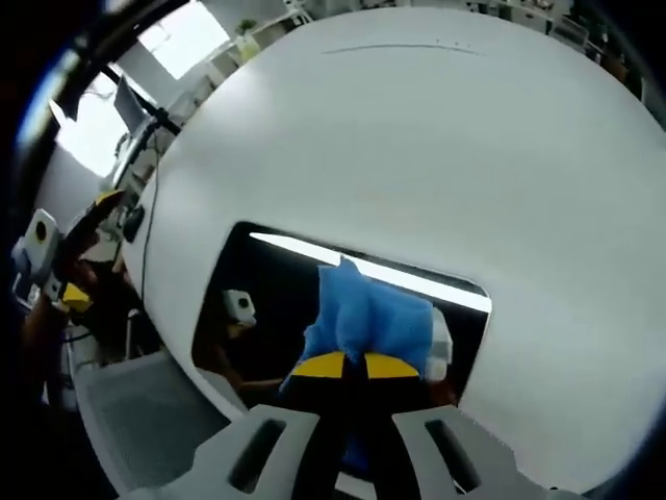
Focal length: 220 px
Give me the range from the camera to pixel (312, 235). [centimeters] ~17.0 centimeters.
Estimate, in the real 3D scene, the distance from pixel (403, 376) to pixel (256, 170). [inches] ~9.5 inches.
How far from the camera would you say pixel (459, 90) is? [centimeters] ~17.6 centimeters.
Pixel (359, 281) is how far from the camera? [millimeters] ~123 millimeters.
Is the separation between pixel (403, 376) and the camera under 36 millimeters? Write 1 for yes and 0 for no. 0
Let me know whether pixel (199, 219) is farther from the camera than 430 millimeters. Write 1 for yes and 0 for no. 0
